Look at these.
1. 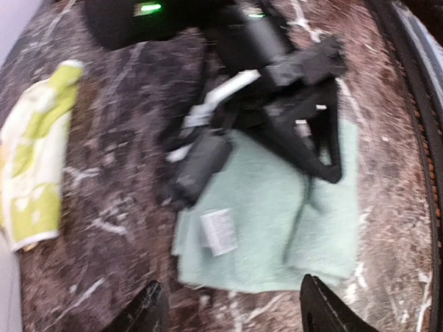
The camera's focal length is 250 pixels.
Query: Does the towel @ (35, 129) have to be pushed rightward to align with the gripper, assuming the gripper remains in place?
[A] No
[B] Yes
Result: B
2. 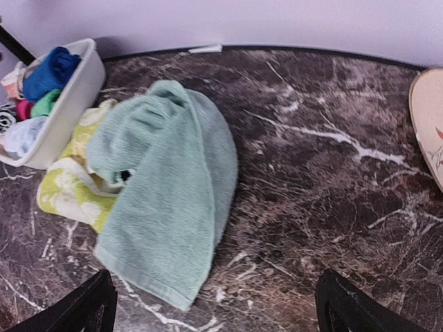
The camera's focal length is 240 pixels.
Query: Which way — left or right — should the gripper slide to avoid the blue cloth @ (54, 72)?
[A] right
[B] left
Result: A
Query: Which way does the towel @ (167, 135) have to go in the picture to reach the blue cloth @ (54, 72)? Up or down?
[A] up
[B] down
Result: A
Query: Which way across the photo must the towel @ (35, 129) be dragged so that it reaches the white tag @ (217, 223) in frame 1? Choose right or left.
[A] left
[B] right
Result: B
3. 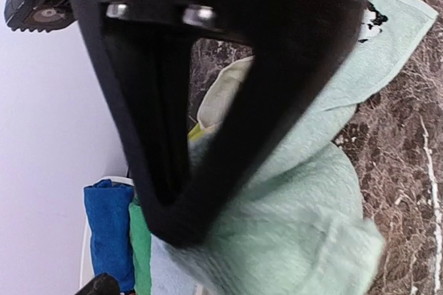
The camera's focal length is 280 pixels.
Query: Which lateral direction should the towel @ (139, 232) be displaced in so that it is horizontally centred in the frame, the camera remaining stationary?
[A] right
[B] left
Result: A
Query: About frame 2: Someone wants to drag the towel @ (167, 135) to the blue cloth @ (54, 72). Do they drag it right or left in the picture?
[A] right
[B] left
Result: B
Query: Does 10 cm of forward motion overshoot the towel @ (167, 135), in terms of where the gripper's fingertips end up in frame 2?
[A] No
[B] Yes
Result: A
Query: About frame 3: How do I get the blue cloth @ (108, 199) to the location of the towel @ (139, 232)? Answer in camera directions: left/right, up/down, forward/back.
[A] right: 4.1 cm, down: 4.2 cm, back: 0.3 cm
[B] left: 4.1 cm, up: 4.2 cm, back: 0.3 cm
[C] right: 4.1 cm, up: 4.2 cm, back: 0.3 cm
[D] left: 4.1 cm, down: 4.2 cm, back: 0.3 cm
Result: A
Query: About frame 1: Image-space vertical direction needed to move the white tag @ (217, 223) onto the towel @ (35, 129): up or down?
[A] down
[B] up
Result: B
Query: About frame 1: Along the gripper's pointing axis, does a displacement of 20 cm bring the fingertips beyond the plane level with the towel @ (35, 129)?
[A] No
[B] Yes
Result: B
